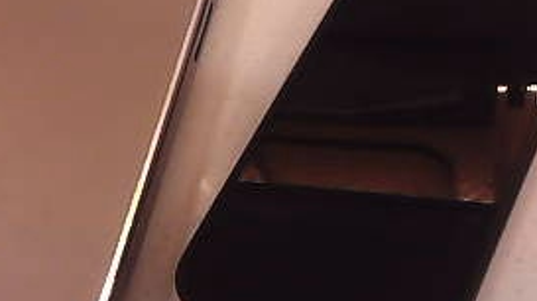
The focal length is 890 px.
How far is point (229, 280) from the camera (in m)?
0.252
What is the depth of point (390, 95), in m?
0.280
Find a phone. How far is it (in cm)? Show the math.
Position in the image: (341, 248)
Endpoints: (279, 93), (515, 196)
Apparent size = √((515 - 279)² + (196 - 93)²) = 257 px
Real size ≈ 7.9 cm
Distance from the camera = focal length · real size / apparent size = 890 · 7.9 / 257 = 27.4 cm
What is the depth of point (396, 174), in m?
0.262
